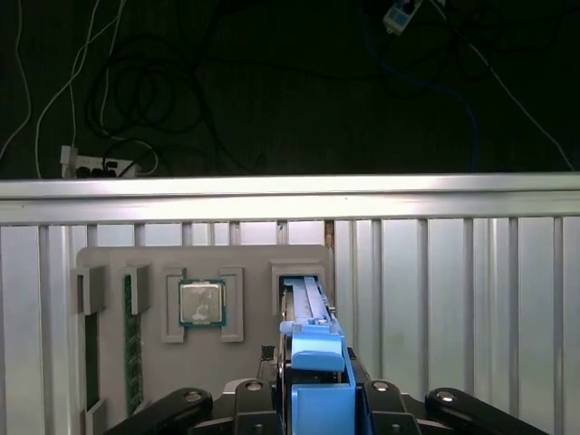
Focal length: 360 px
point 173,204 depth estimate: 0.299 m
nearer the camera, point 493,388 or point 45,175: point 493,388
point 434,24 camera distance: 1.129 m
